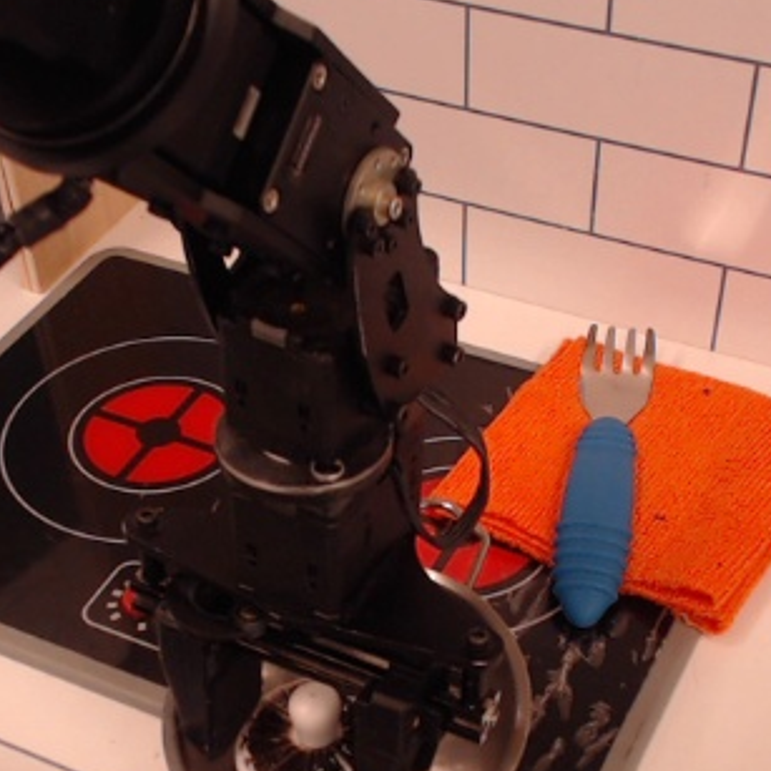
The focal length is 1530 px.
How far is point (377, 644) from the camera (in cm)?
35.8
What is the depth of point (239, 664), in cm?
40.9
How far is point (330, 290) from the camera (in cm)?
32.3
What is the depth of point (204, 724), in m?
0.402
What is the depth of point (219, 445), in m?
0.336
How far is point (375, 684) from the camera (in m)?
0.371
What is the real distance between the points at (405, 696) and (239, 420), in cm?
7.9
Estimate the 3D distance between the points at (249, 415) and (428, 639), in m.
0.069
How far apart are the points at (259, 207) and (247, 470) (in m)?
0.087
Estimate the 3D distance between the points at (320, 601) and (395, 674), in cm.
2.8
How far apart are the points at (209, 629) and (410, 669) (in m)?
0.055
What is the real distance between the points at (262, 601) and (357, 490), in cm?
4.7
